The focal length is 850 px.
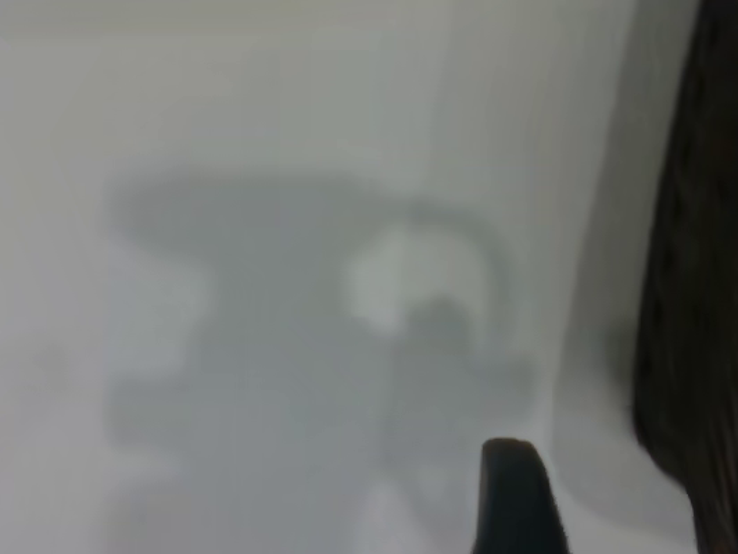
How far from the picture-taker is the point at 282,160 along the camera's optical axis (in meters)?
0.320

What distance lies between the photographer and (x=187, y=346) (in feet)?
1.040

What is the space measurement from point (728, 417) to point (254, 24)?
21.2 cm

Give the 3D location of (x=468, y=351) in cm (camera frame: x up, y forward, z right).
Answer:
(-2.9, 32.7, 3.8)

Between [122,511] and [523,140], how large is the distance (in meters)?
0.206

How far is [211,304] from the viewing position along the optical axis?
318 millimetres

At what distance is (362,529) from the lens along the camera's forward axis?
0.324 meters

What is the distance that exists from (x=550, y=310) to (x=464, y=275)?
37 mm

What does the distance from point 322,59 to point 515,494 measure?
244 mm

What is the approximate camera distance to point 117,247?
0.315 metres

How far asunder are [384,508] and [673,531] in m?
0.116

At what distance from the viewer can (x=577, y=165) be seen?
0.331 m

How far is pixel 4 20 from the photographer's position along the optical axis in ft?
1.020

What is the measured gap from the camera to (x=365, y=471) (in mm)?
324

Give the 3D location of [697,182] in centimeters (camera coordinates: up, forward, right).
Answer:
(3.2, 29.2, 11.2)

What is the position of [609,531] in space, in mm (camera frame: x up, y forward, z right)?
(-100, 333, 95)

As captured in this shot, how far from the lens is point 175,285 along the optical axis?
0.317m

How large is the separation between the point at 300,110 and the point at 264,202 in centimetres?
3.7
